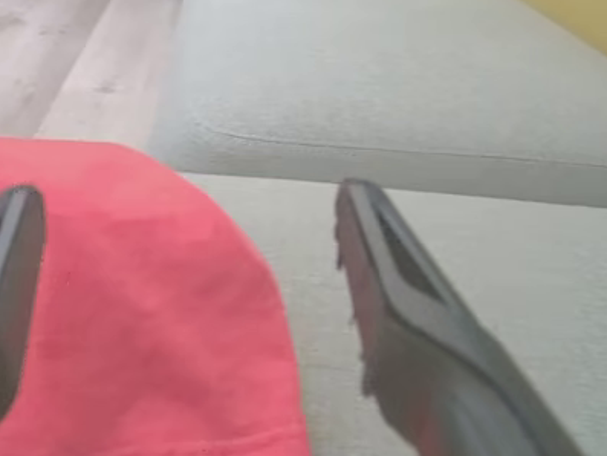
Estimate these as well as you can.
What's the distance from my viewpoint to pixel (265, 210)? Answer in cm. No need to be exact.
Maybe 47 cm.
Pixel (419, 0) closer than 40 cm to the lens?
No
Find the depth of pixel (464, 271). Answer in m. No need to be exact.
0.43 m from the camera.
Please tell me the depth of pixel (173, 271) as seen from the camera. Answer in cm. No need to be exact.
Roughly 27 cm.
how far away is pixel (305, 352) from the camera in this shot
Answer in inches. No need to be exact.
It's 14 in away.
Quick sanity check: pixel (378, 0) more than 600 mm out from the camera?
Yes
